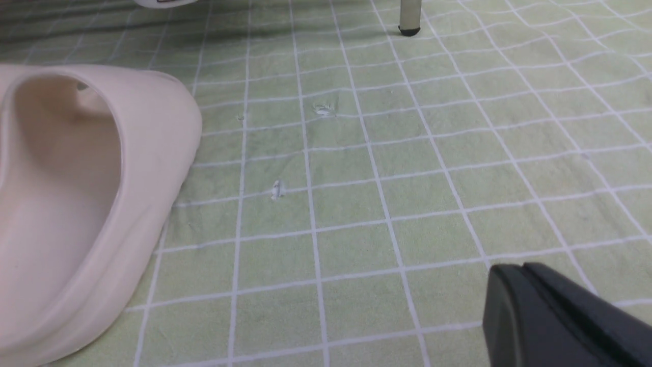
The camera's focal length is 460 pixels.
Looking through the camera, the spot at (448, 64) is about 16.9 in away.
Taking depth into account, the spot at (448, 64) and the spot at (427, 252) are 8.8 in apart.
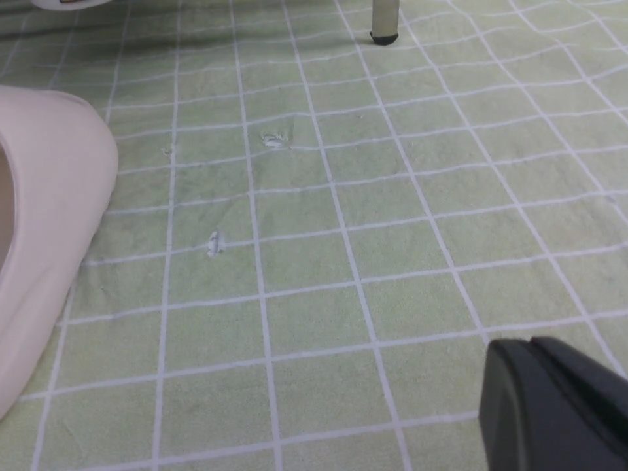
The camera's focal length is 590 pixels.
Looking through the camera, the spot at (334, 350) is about 10.6 in away.
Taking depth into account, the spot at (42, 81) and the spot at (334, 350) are 14.0 in apart.
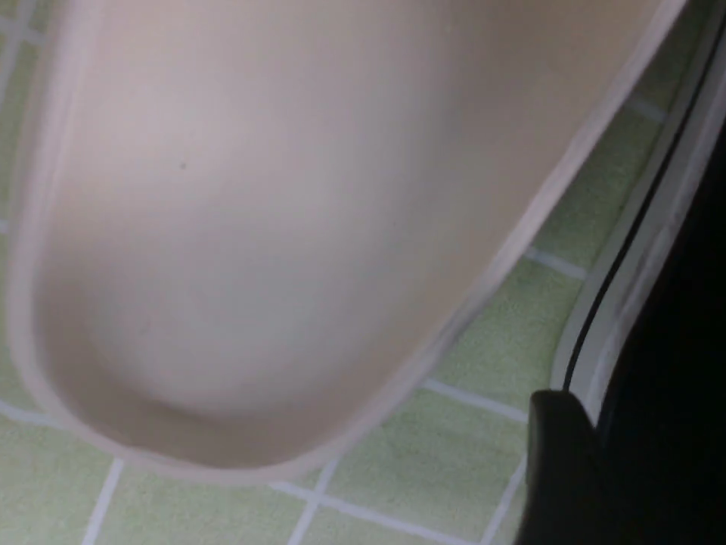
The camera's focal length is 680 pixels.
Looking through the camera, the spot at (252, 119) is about 5.6 in away.
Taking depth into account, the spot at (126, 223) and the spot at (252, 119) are 1.4 in apart.
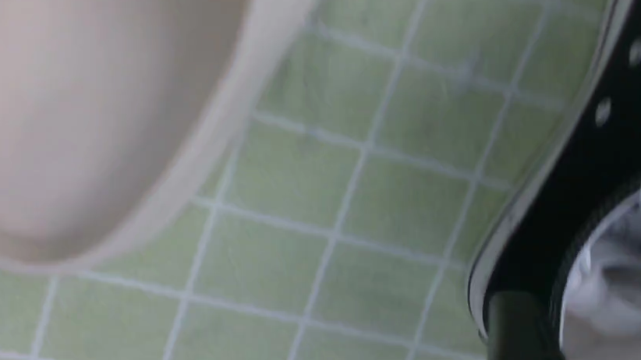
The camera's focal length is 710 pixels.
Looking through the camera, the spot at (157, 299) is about 11.2 in away.
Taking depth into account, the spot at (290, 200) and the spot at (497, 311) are 7.2 in apart.
